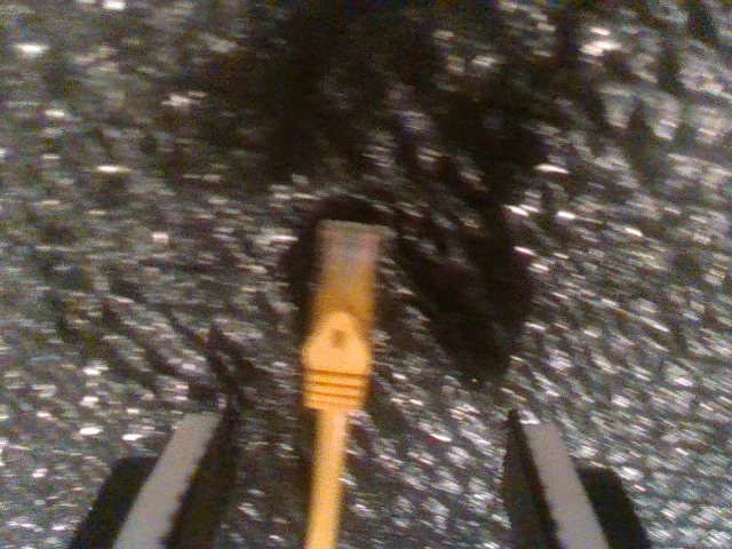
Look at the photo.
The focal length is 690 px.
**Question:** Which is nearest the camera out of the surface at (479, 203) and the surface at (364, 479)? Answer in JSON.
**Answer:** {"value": "surface at (479, 203)"}

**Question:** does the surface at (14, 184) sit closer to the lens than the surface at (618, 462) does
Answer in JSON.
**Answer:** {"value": true}

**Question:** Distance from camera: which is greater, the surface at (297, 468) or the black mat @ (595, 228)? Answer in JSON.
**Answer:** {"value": "surface at (297, 468)"}

